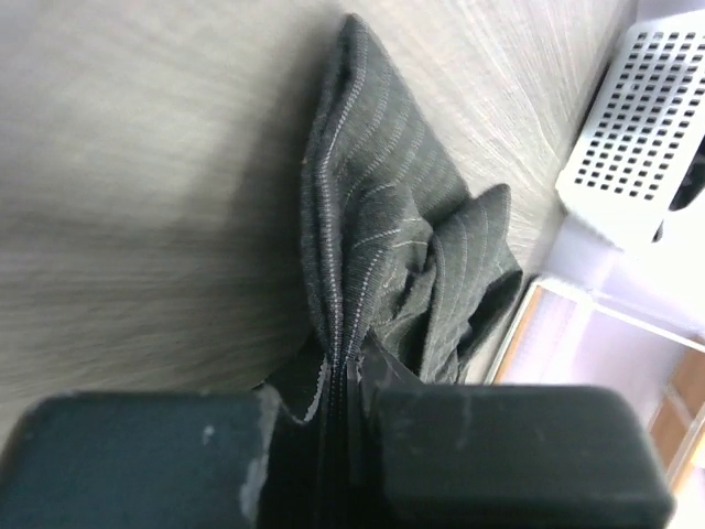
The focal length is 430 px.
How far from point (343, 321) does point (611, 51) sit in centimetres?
51.0

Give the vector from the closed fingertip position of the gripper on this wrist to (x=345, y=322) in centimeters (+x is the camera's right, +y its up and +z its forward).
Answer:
(0.1, 0.4, -3.6)

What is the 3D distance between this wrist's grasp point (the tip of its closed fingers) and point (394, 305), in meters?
0.03

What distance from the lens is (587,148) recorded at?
0.47 meters

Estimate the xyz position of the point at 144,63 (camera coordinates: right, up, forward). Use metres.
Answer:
(-0.041, 0.040, 0.085)

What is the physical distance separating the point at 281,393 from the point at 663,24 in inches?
21.72

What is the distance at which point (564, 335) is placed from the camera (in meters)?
0.81

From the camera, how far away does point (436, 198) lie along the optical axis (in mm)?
190

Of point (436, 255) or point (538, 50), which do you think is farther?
point (538, 50)

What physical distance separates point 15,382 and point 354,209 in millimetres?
94

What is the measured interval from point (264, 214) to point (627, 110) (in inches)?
18.40

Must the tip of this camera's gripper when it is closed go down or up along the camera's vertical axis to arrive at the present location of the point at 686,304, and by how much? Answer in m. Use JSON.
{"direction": "down", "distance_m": 0.040}

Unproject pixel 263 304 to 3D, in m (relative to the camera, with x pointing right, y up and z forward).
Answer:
(-0.030, -0.013, 0.144)

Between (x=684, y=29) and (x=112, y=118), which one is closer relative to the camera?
(x=112, y=118)

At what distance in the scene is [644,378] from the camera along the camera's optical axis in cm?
71.7

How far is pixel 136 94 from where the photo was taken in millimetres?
86

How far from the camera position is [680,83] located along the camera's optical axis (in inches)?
16.40

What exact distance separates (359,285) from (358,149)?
1.78 inches

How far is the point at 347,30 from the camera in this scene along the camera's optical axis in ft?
0.40

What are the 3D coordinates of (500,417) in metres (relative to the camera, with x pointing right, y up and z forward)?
(0.011, -0.011, 0.032)

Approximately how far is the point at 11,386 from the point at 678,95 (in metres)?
0.54

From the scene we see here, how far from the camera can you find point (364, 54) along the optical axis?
12.4 cm

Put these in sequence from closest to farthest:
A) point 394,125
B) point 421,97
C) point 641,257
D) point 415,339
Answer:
point 394,125
point 421,97
point 415,339
point 641,257

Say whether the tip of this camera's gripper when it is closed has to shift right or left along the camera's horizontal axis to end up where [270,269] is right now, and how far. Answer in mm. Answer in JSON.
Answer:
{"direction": "left", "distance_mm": 23}

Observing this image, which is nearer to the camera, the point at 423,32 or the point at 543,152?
the point at 423,32

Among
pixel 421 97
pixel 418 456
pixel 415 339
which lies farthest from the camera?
pixel 415 339

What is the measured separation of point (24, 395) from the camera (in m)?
0.09
